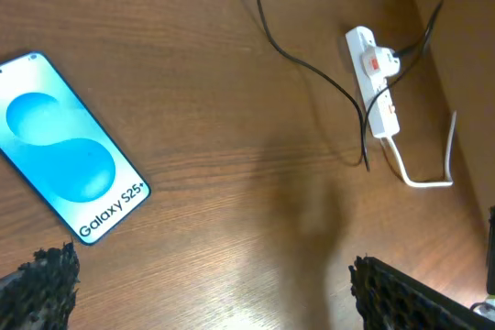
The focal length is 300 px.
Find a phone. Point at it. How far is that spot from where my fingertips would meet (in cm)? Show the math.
Where the fingertips would meet: at (217, 271), depth ≈ 9.5 cm
Phone: at (16, 97), depth ≈ 23.7 cm
Ahead = object depth − fingertip depth = 23.7 − 9.5 = 14.2 cm
Right of the fingertips ≈ -16.3 cm
Down from the fingertips ≈ -8.9 cm
Distance = √(ahead² + right² + down²) = √(14.2² + (-16.3)² + (-8.9)²) = 23.4 cm
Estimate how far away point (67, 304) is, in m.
0.09
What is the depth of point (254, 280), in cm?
33.5
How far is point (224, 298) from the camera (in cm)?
31.0
